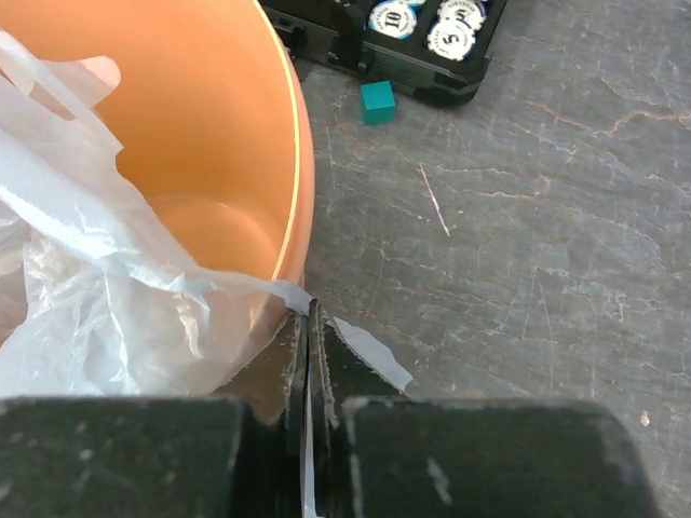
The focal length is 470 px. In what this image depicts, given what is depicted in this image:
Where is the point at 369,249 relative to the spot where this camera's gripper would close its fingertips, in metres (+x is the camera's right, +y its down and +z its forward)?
(0.031, -0.025, 0.240)

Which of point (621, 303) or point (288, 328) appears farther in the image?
point (621, 303)

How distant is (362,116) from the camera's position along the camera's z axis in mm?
417

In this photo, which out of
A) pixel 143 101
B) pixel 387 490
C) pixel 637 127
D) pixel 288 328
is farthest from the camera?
pixel 637 127

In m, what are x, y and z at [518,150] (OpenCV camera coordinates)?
(0.151, -0.095, 0.419)

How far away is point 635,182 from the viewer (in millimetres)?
415

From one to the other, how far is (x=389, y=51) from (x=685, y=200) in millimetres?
281

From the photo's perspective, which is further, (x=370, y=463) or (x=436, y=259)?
(x=436, y=259)

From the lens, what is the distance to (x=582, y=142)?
16.67 inches

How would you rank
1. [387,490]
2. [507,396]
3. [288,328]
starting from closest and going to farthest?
1. [387,490]
2. [288,328]
3. [507,396]

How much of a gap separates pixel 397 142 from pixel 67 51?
0.27 metres

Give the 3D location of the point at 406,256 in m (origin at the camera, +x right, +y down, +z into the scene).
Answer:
(0.050, -0.002, 0.389)

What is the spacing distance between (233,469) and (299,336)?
8.0 centimetres

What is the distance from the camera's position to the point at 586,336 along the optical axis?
0.38 metres

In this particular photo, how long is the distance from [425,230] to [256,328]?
0.29 m

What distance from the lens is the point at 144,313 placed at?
0.14 m

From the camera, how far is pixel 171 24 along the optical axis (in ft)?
0.65

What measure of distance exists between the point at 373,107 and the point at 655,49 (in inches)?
11.02

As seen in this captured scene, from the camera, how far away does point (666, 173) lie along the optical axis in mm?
419

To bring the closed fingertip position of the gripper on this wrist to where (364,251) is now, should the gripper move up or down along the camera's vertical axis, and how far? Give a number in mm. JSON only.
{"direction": "up", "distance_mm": 23}

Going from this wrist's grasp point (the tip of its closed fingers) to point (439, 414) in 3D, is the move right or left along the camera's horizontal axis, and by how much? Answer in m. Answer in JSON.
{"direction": "right", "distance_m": 0.018}

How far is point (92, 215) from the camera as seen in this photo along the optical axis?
0.14m

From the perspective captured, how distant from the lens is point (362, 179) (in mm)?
406

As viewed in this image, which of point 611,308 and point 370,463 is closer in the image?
point 370,463

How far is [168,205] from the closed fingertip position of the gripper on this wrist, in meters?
0.20

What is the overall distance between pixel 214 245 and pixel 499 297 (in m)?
0.23

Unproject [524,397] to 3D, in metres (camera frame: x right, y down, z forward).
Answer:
(0.136, 0.106, 0.364)
